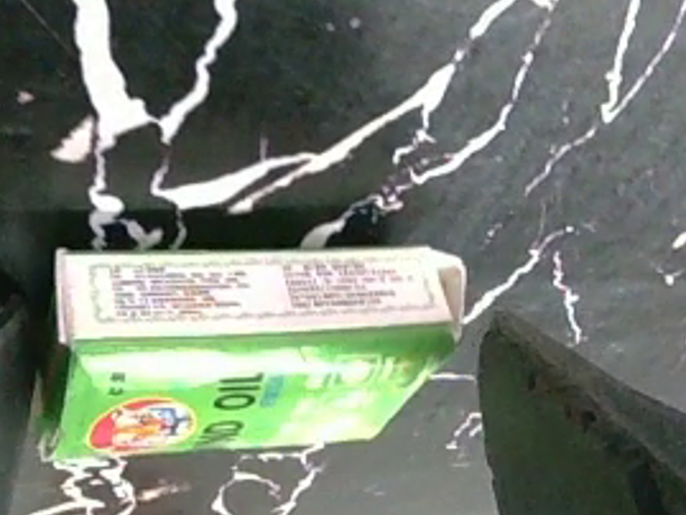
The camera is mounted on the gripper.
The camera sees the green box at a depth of 0.130 m.
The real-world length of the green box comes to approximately 0.057 m.
